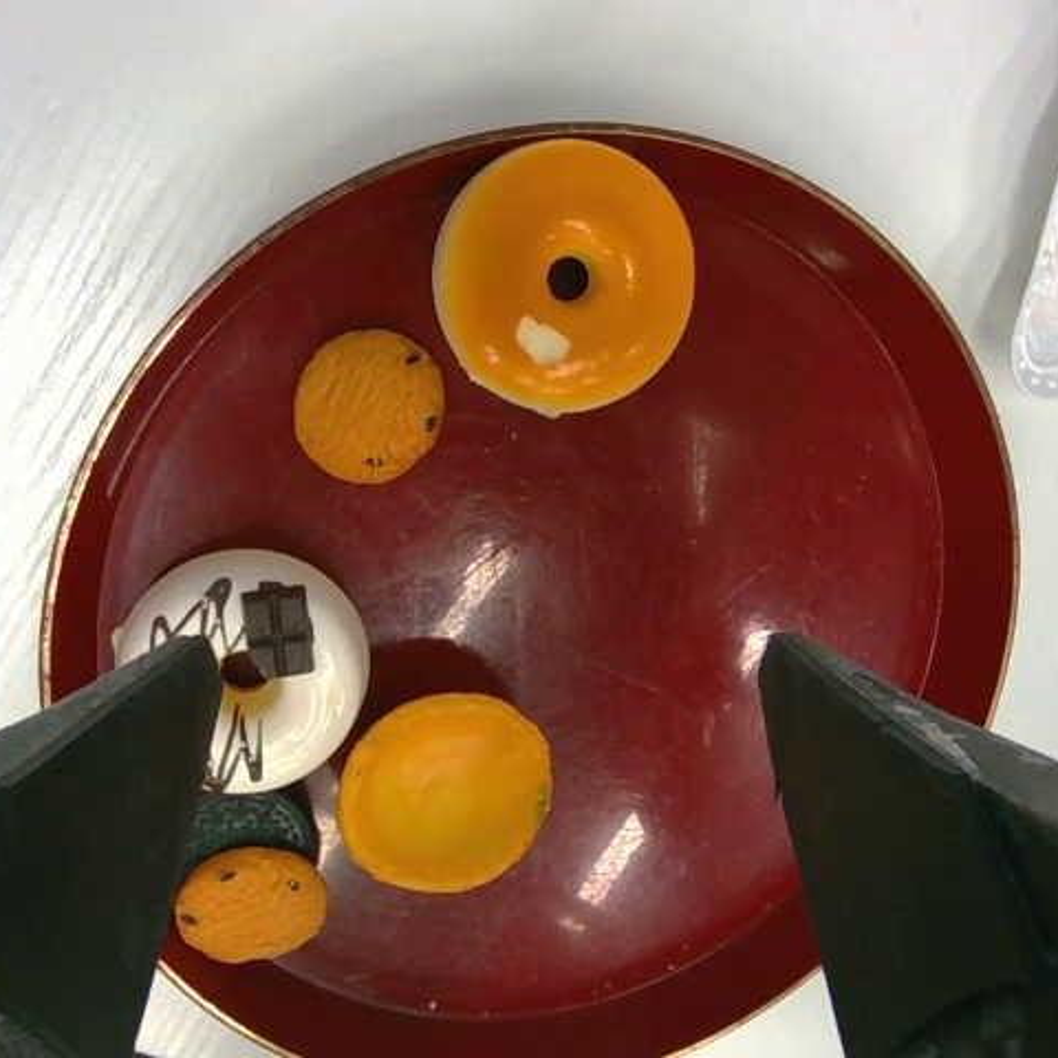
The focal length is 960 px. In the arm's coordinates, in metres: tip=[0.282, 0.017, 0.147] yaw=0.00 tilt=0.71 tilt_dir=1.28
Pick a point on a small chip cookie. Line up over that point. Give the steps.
Small chip cookie: pixel (371, 391)
Where the gripper would land: (379, 505)
Error right in the picture ≈ -0.002 m
Error up in the picture ≈ 0.034 m
Picture right, in the arm's axes = (cos(yaw), sin(yaw)) = (cos(0.00), sin(0.00)) = (1.000, 0.000)
Picture up, in the arm's axes = (-sin(yaw), cos(yaw)) = (0.000, 1.000)
Move = error right × picture right + error up × picture up = -0.002 × (1.000, 0.000) + 0.034 × (0.000, 1.000) = (-0.002, 0.034) m
Goal = tip + move = (0.282, 0.017) + (-0.002, 0.034) = (0.280, 0.051) m
Length of the move = √((-0.002)² + 0.034²) = 0.034 m
Lined up before the move (within 0.02 m)? 0.034 ≥ 0.02, so no
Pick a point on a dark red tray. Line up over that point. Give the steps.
Dark red tray: pixel (578, 563)
Where the gripper would land: (379, 505)
Error right in the picture ≈ 0.061 m
Error up in the picture ≈ -0.022 m
Picture right, in the arm's axes = (cos(yaw), sin(yaw)) = (cos(0.00), sin(0.00)) = (1.000, 0.000)
Picture up, in the arm's axes = (-sin(yaw), cos(yaw)) = (0.000, 1.000)
Move = error right × picture right + error up × picture up = 0.061 × (1.000, 0.000) + (-0.022) × (0.000, 1.000) = (0.061, -0.022) m
Goal = tip + move = (0.282, 0.017) + (0.061, -0.022) = (0.343, -0.005) m
Length of the move = √(0.061² + (-0.022)²) = 0.065 m
Lined up before the move (within 0.02 m)? 0.065 ≥ 0.02, so no
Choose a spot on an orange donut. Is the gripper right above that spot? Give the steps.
Orange donut: pixel (565, 241)
Where the gripper would land: (379, 505)
Error right in the picture ≈ 0.046 m
Error up in the picture ≈ 0.072 m
Picture right, in the arm's axes = (cos(yaw), sin(yaw)) = (cos(0.00), sin(0.00)) = (1.000, 0.000)
Picture up, in the arm's axes = (-sin(yaw), cos(yaw)) = (0.000, 1.000)
Move = error right × picture right + error up × picture up = 0.046 × (1.000, 0.000) + 0.072 × (0.000, 1.000) = (0.046, 0.072) m
Goal = tip + move = (0.282, 0.017) + (0.046, 0.072) = (0.328, 0.089) m
Length of the move = √(0.046² + 0.072²) = 0.085 m
Lined up (within 0.02 m)? 0.085 ≥ 0.02, so no
